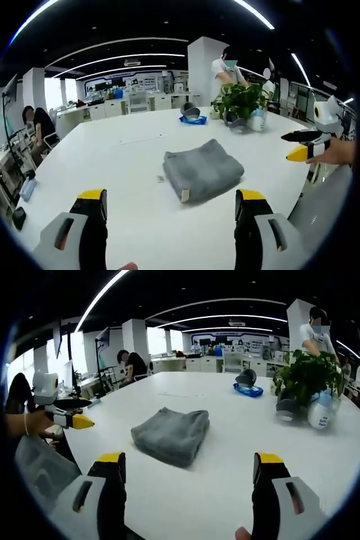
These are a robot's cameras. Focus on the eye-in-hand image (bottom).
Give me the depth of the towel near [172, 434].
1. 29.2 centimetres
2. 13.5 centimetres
1
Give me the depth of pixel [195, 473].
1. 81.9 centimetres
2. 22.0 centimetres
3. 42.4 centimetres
2
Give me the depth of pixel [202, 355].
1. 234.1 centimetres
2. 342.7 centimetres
2
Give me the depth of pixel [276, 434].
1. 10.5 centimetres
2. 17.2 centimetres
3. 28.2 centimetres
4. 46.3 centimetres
3
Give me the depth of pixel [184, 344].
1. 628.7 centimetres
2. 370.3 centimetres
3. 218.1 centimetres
1
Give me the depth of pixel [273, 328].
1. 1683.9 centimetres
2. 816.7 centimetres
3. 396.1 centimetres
3
